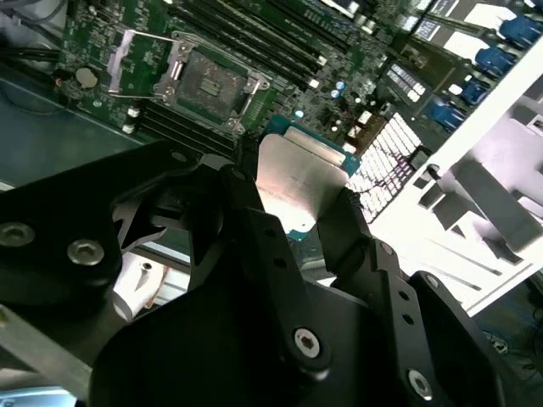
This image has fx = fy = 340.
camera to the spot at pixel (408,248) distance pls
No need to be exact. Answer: 0.49 meters.
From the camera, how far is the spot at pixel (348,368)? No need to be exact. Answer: 0.07 meters.
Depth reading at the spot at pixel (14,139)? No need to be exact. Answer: 0.28 meters.
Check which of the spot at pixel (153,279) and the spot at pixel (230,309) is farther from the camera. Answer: The spot at pixel (153,279).
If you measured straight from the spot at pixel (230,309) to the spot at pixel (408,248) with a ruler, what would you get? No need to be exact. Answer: 0.47 meters.
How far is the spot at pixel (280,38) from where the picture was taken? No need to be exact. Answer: 0.31 meters.
